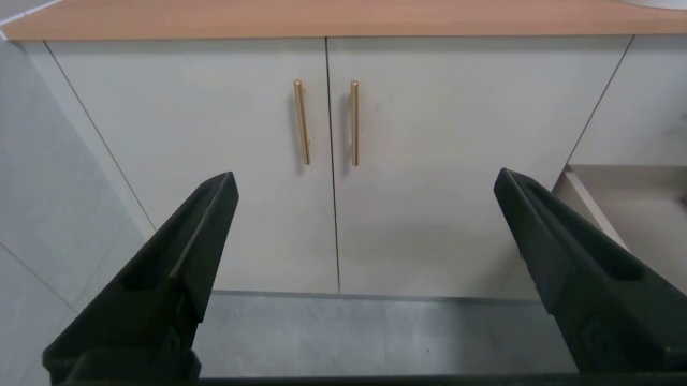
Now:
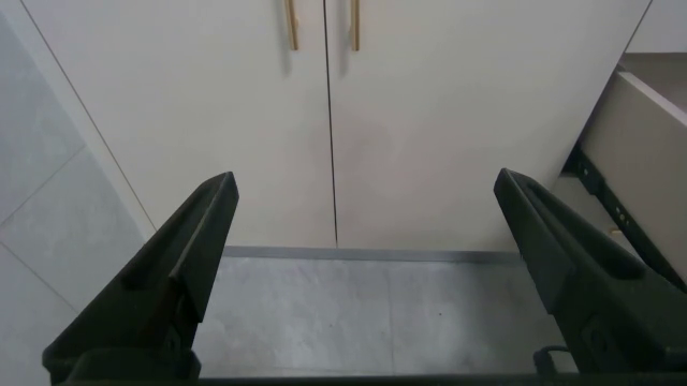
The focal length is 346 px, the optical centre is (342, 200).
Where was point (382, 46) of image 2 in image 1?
[377, 157]
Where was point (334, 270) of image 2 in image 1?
[337, 309]
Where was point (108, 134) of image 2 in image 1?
[150, 211]
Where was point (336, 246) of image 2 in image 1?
[338, 291]
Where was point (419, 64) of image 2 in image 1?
[406, 169]
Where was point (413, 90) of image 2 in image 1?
[402, 186]
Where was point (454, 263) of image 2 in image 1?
[442, 303]
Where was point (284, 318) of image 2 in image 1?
[294, 354]
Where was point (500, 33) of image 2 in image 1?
[471, 150]
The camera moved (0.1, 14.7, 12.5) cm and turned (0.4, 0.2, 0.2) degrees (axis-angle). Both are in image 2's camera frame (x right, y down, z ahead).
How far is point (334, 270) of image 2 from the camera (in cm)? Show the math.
Match in image 1: (337, 309)
Lens distortion: small
With the camera's turn undone = (337, 309) rotated by (-0.4, -0.2, -0.2) degrees = (336, 312)
Parallax in y = 312 - 270 = 42 px
Pixels from centre = 312 - 200 = 112 px
Depth = (focal length * move down - pixels from centre * move ahead) / parallax = (346 * 14.7 - 112 * 12.5) / 42 = (5086.2 - 1400) / 42 = 3686.2 / 42 = 87.8 cm
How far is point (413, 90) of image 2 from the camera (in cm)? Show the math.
Match in image 1: (402, 186)
Lens distortion: small
With the camera's turn undone = (402, 186) rotated by (-0.4, -0.2, -0.2) degrees = (401, 188)
Parallax in y = 188 - 90 = 98 px
Pixels from centre = 188 - 200 = -12 px
Depth = (focal length * move down - pixels from centre * move ahead) / parallax = (346 * 14.7 - (-12) * 12.5) / 98 = (5086.2 - (-150)) / 98 = 5236.2 / 98 = 53.4 cm
